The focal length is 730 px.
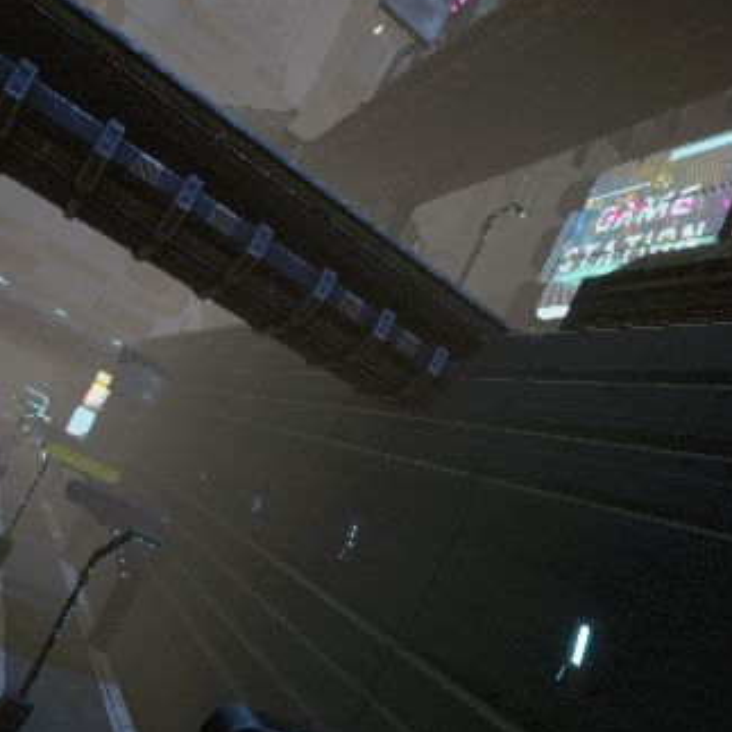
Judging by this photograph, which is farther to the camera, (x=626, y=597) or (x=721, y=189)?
(x=721, y=189)

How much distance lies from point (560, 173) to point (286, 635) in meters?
41.1

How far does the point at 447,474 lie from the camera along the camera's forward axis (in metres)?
12.9

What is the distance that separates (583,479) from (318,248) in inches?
233

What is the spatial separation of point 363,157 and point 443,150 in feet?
16.4

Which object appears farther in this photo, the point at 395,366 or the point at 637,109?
the point at 637,109

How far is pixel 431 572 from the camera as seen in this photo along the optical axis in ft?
39.9

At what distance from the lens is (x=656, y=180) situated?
30.7 meters

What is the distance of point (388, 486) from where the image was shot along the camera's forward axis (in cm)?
1437

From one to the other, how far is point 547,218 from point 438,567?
3734 centimetres

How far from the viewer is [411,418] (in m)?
15.1

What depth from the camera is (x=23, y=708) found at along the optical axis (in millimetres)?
11051

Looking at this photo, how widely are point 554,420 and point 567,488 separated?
52.3 inches

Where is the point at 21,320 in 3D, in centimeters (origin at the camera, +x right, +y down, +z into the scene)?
(-2631, -323, 5607)

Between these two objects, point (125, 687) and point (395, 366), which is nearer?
point (395, 366)

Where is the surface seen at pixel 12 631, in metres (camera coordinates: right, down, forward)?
(-10.94, 8.24, 21.54)

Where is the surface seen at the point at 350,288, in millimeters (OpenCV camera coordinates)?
(-286, -1347, 13541)

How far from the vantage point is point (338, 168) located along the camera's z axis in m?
37.4

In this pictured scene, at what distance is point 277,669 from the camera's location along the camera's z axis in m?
14.6

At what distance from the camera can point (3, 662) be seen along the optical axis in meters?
18.8

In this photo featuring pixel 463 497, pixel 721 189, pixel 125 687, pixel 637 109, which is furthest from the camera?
pixel 721 189

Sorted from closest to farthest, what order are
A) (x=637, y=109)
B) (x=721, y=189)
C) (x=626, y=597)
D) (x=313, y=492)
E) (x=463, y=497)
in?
(x=626, y=597) → (x=463, y=497) → (x=313, y=492) → (x=637, y=109) → (x=721, y=189)

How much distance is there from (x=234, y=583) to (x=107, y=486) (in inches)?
769
